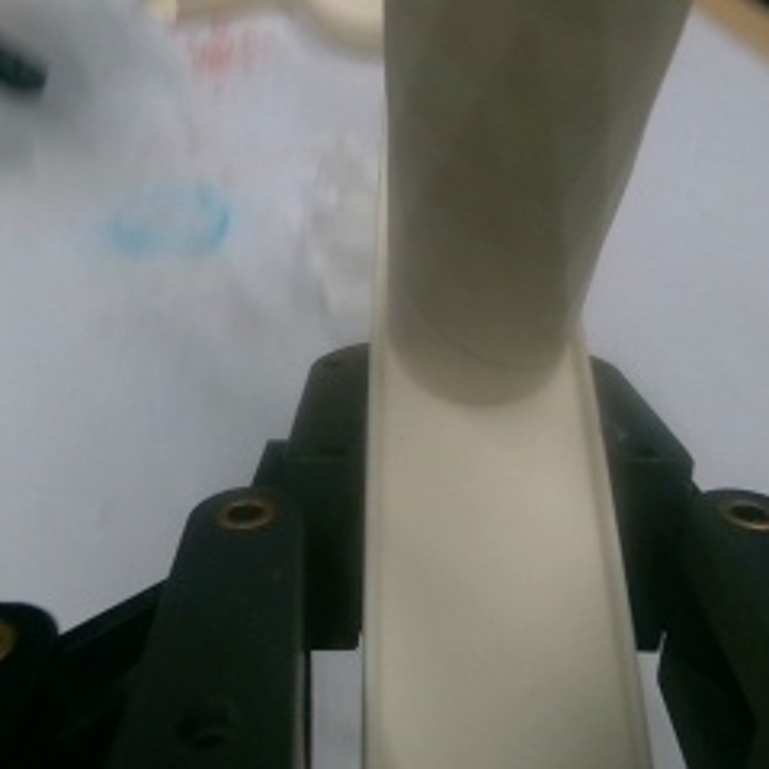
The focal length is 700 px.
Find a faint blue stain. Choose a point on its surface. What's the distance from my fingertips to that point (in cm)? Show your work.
Where the fingertips would meet: at (457, 424), depth ≈ 11.2 cm
Faint blue stain: at (171, 222), depth ≈ 31.2 cm
Ahead = object depth − fingertip depth = 31.2 − 11.2 = 20.0 cm
Right of the fingertips ≈ -11.3 cm
Down from the fingertips ≈ -7.9 cm
Distance = √(ahead² + right² + down²) = √(20.0² + (-11.3)² + (-7.9)²) = 24.3 cm
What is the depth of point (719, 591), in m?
0.06
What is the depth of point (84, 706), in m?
0.06
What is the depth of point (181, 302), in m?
0.28
